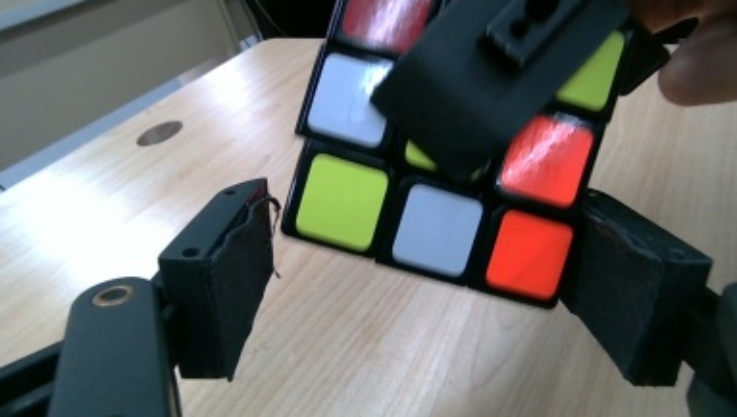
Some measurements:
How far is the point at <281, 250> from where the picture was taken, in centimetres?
Approximately 25.5cm.
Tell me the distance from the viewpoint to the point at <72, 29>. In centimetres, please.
The depth is 131.4cm.
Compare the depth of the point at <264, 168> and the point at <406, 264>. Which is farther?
The point at <264, 168> is farther.
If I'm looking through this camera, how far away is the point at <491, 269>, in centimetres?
9.7cm, roughly.
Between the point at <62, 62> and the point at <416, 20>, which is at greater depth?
It's the point at <62, 62>.
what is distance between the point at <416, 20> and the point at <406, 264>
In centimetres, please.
Looks like 5.6cm.
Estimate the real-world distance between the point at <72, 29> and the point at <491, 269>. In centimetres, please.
About 167.0cm.
